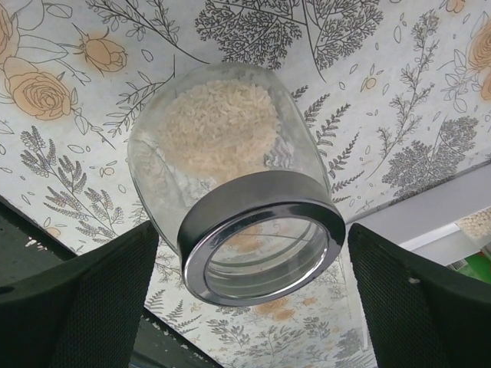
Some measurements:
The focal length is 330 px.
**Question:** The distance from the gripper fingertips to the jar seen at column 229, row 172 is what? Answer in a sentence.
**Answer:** Measured at the fingertips, my distance to the jar seen at column 229, row 172 is 1.5 inches.

